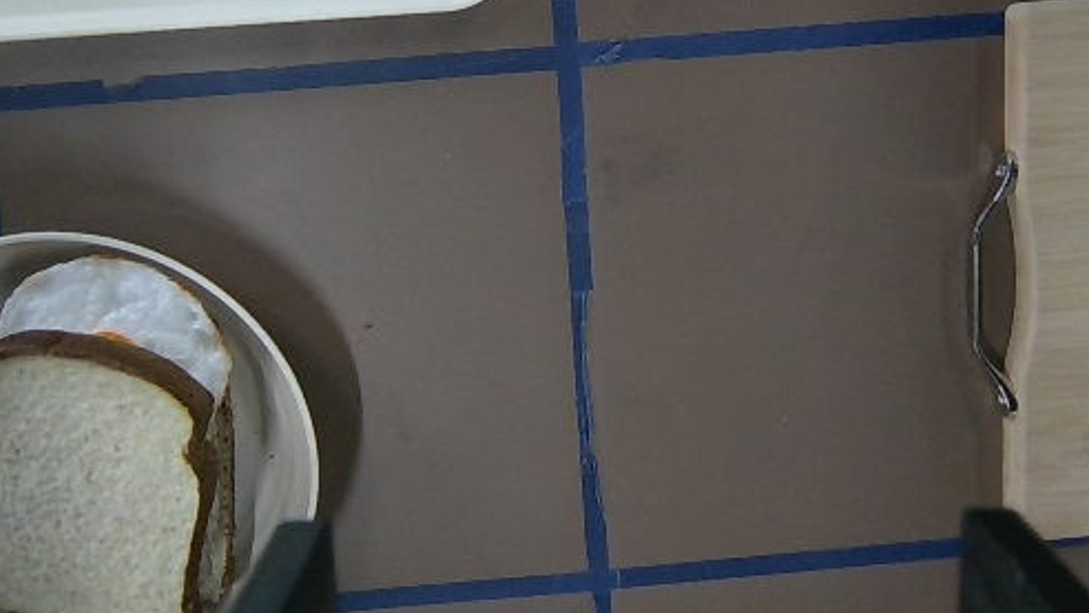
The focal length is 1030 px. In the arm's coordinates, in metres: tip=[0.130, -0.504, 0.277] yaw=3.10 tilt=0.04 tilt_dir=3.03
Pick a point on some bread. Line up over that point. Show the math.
Bread: at (85, 452)
Going straight down, the gripper lands at: (567, 227)
Error right in the picture ~ -0.192 m
Error up in the picture ~ -0.076 m
Picture right, in the arm's axes = (cos(yaw), sin(yaw)) = (cos(3.10), sin(3.10)) = (-0.999, 0.042)
Picture up, in the arm's axes = (-sin(yaw), cos(yaw)) = (-0.042, -0.999)
Move = error right * picture right + error up * picture up = -0.192 * (-0.999, 0.042) + (-0.076) * (-0.042, -0.999) = (0.195, 0.068) m
Target = tip + move = (0.130, -0.504) + (0.195, 0.068) = (0.325, -0.436) m
Distance to move = sqrt(0.195**2 + 0.068**2) = 0.207 m
Lined up already (within 0.02 m)? 0.207 >= 0.02, so no
